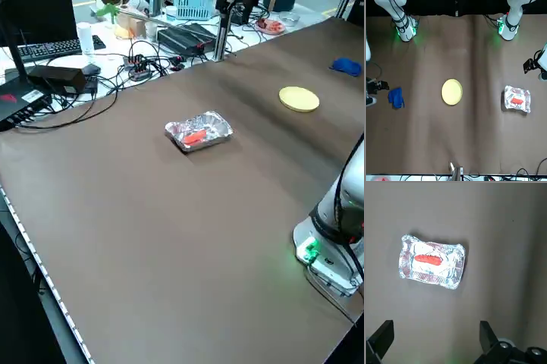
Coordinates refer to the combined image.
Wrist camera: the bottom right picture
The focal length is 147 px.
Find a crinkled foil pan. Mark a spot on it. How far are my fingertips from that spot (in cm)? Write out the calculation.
Where the fingertips would meet: at (437, 323), depth ≈ 15.6 cm
Crinkled foil pan: at (457, 271), depth ≈ 52.6 cm
Ahead = object depth - fingertip depth = 52.6 - 15.6 = 37.0 cm
Right of the fingertips ≈ 5.0 cm
Down from the fingertips ≈ -6.7 cm
Straight-line distance = √(ahead² + right² + down²) = √(37.0² + 5.0² + (-6.7)²) = 37.9 cm
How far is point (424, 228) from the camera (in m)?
0.533
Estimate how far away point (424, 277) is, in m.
0.537
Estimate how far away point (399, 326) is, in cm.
62.7
